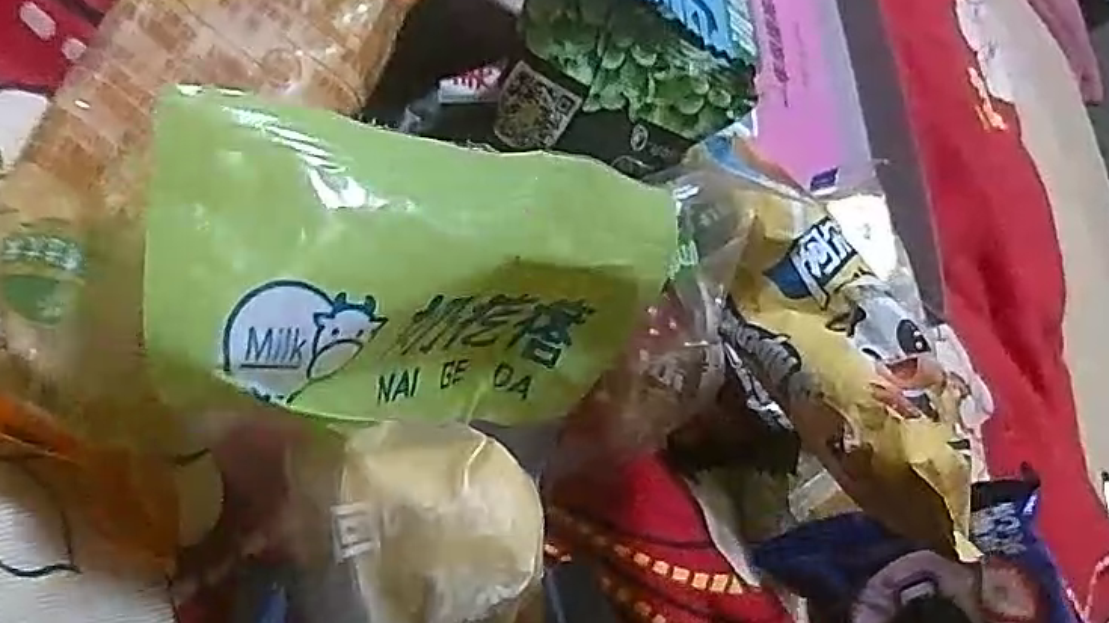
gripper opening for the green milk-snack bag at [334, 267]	32 millimeters
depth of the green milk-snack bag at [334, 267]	96 millimeters
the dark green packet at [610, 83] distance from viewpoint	147 millimeters
